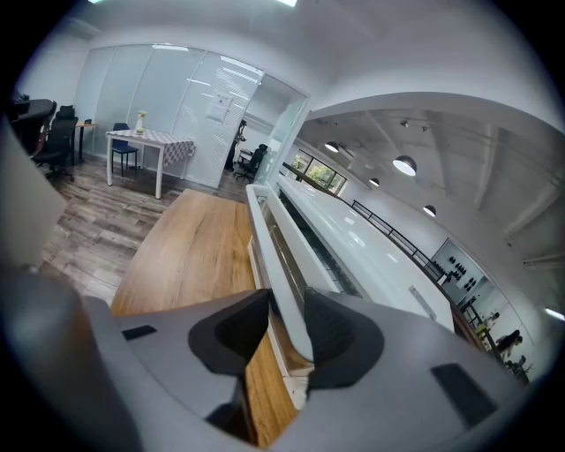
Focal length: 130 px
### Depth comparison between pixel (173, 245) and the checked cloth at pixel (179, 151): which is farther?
Probably the checked cloth at pixel (179, 151).

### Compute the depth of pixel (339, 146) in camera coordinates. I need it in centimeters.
Roughly 446.5 centimeters from the viewpoint.

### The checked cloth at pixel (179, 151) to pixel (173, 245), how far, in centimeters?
About 212.9 centimeters, straight-line.

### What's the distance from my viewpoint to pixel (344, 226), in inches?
The camera is 6.3 inches from pixel (344, 226).

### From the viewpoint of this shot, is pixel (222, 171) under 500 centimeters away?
yes

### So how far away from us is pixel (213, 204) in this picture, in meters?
Depth: 0.572 meters.

